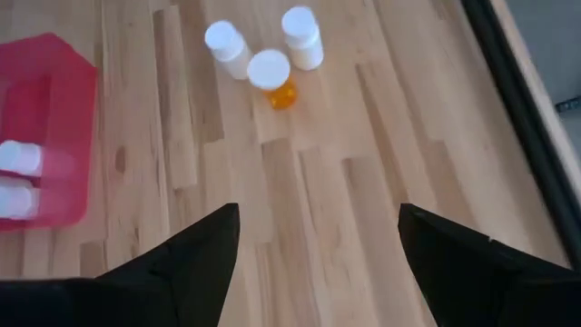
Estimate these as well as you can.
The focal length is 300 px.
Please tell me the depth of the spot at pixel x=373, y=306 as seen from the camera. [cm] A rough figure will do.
30
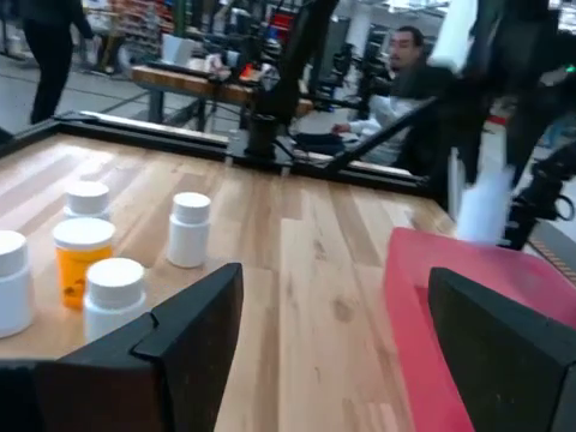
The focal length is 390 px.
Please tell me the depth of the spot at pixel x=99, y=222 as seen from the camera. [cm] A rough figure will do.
34
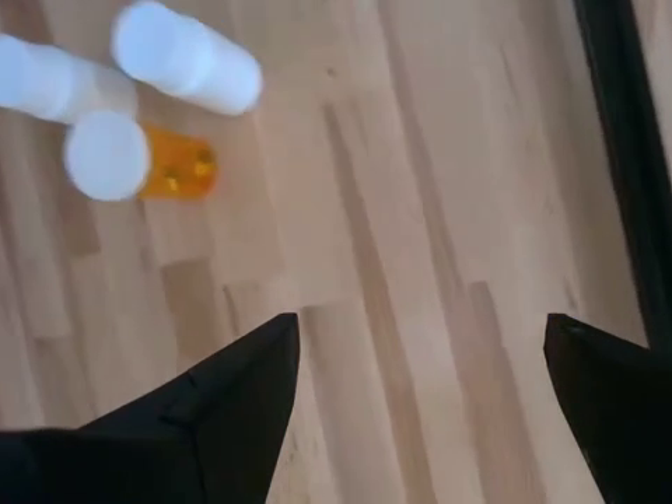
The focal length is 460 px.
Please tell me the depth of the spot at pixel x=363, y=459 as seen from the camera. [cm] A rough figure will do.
27
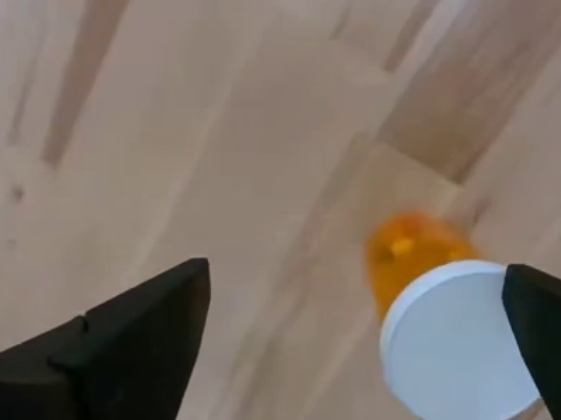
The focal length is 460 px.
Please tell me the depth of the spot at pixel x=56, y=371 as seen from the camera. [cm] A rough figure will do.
6
